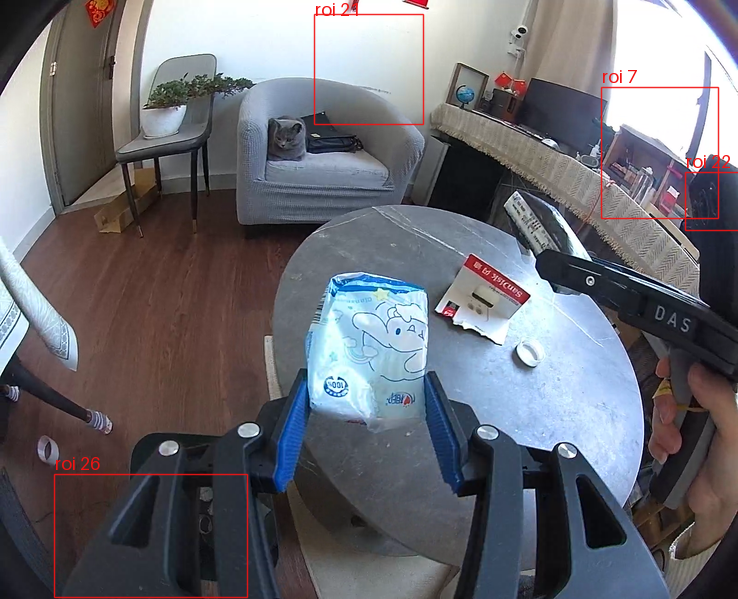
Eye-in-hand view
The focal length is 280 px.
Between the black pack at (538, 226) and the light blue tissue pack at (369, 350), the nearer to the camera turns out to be the light blue tissue pack.
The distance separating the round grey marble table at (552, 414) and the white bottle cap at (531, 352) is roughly 7 cm.
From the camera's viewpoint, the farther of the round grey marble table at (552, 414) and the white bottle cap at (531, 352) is the white bottle cap.
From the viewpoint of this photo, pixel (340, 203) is 105 cm away.
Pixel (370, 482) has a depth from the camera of 14 cm.
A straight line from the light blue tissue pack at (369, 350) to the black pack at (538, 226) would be 13 cm long.
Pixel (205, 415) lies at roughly 59 cm from the camera.
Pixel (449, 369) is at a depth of 21 cm.
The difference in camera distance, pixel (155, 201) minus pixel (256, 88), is 33 cm.
